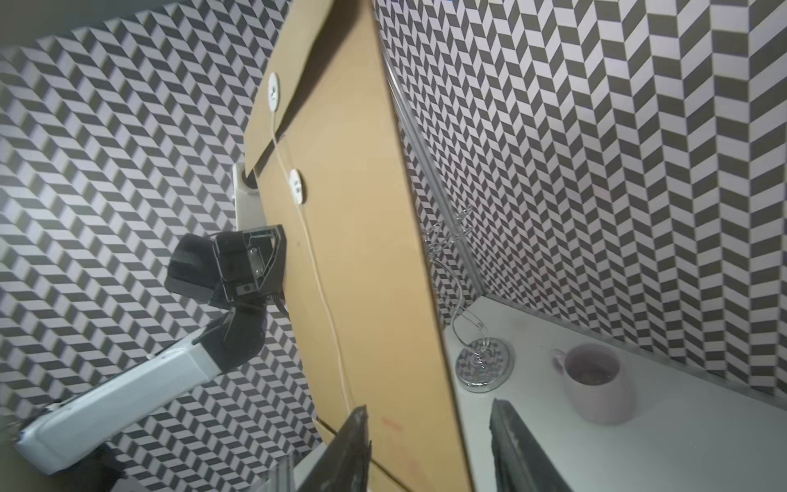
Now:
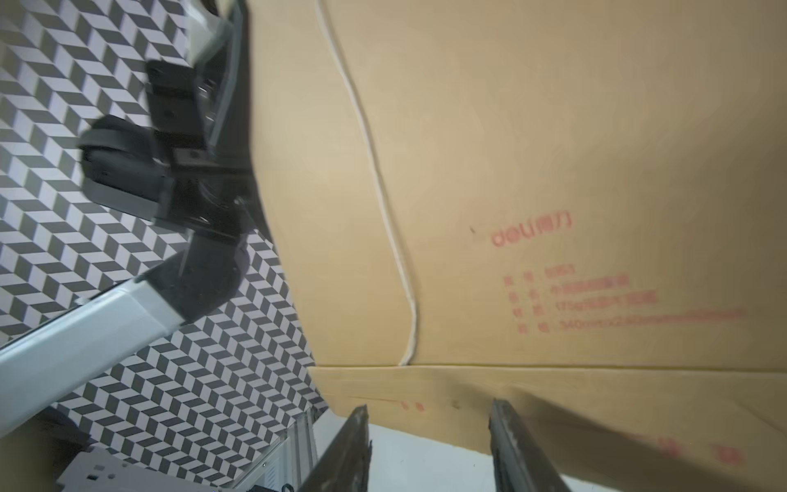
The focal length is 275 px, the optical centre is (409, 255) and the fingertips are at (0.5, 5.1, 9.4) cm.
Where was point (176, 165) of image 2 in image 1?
[236, 295]
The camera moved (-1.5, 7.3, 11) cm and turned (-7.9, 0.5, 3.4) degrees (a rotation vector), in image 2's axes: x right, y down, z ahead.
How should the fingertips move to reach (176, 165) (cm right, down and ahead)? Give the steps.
Match in image 1: (236, 295)
Lens distortion: small, but non-square pixels can throw off triangulation
Depth: about 17.4 cm
Right of the camera: about -14.9 cm
Down from the camera: about -5.4 cm
From the fingertips = (right, down, depth) - fingertips = (-14.9, -5.4, 17.4) - (0.5, 5.1, 9.4) = (-15.4, -10.5, 8.0) cm
Would closing now pinch that exact spot? no
